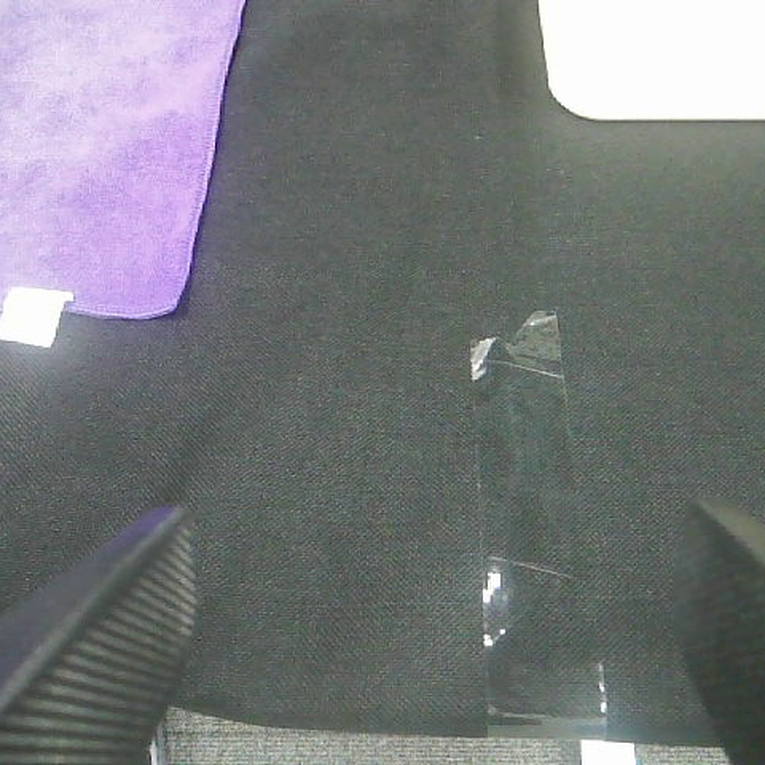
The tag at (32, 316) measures 2.8 centimetres across.
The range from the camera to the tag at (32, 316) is 38.3 centimetres.
